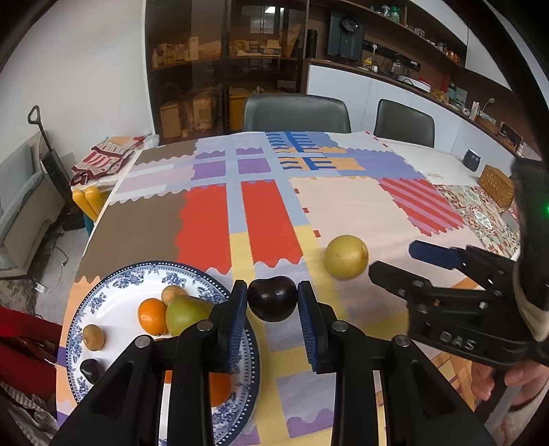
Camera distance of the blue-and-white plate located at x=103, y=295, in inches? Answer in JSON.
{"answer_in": 7.0}
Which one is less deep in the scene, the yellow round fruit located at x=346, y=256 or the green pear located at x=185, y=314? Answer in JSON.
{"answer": "green pear"}
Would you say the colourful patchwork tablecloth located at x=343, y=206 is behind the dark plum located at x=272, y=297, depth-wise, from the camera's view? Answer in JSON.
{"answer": true}
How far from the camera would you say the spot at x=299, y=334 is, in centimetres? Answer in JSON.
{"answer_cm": 18.6}
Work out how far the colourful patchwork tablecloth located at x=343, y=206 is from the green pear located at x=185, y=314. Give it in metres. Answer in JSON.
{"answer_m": 0.278}
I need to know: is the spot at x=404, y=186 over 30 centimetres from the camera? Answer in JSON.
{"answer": true}
